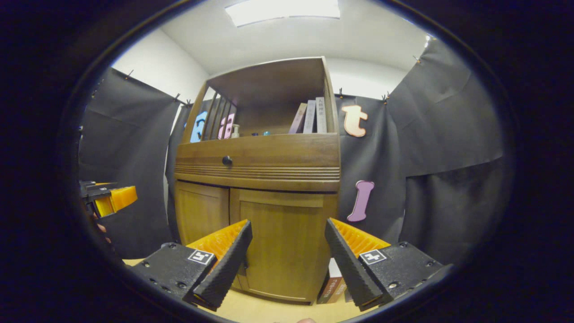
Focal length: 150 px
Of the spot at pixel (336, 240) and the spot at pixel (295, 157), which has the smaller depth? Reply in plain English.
Pretty sure it's the spot at pixel (336, 240).

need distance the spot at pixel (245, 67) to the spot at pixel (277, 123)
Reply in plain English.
39.7 centimeters

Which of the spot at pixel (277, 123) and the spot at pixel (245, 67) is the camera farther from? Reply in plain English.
The spot at pixel (277, 123) is further.

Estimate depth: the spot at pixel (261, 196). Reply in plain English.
It's roughly 31.9 centimeters from the lens.

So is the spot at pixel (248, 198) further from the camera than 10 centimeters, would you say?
Yes

